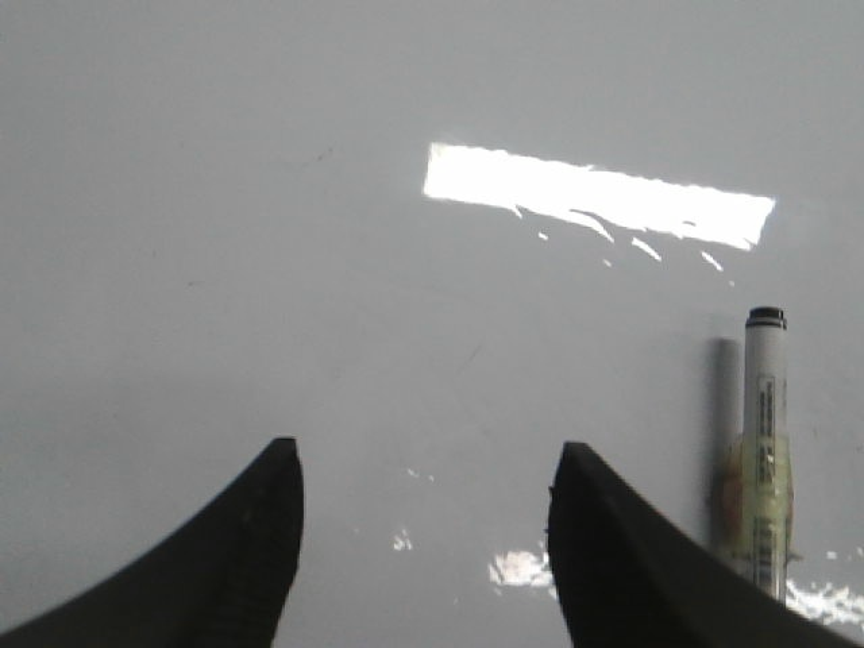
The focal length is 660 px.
Pulling the marker @ (766, 447) to centre it in the picture: is the trailing edge its left or right side?

right

Seen from the wrist camera, should the robot steer its gripper right or left to retreat from the marker @ (766, 447)?

left

